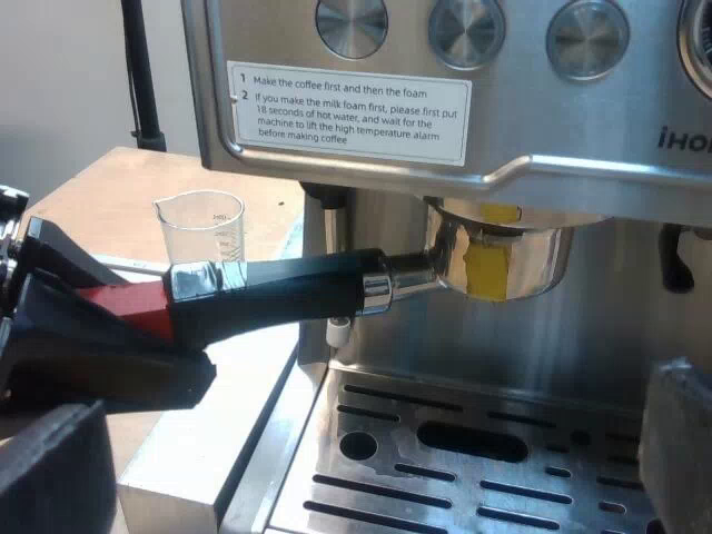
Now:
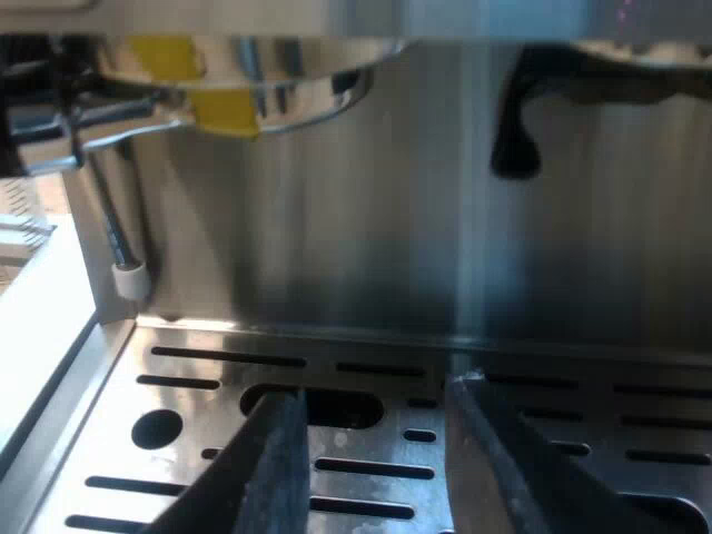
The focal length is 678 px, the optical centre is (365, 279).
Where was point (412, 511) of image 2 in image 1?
[557, 524]
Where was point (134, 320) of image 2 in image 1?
[326, 363]
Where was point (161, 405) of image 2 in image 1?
[358, 429]
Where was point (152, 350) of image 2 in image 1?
[345, 388]
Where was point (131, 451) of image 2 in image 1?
[342, 459]
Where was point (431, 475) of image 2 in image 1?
[569, 501]
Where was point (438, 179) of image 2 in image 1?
[588, 281]
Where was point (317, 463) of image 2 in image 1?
[482, 483]
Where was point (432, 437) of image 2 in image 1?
[568, 474]
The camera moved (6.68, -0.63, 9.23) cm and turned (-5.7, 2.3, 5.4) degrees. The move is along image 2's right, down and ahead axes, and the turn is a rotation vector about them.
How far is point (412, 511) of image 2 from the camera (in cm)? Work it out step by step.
In image 1: (557, 524)
Lens distortion: small
Corrected for the turn = (557, 524) rotated by (5.7, -2.3, -5.4) degrees = (541, 431)
Disparity in x = 541 − 412 = 129 px
Pixels from centre = 541 − 365 = 176 px
Depth = (focal length × move right − pixels from centre × move ahead) ÷ disparity = (678 × 6.68 − 176 × 9.23) ÷ 129 = (4529.04 − 1624.48) ÷ 129 = 2904.56 ÷ 129 = 22.5 cm
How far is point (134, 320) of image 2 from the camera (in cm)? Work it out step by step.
In image 1: (326, 363)
Lens distortion: small
Corrected for the turn = (326, 363) rotated by (5.7, -2.3, -5.4) degrees = (304, 300)
Disparity in x = 304 − 134 = 170 px
Pixels from centre = 304 − 365 = -61 px
Depth = (focal length × move right − pixels from centre × move ahead) ÷ disparity = (678 × 6.68 − (-61) × 9.23) ÷ 170 = (4529.04 − (-563.03)) ÷ 170 = 5092.07 ÷ 170 = 30.0 cm
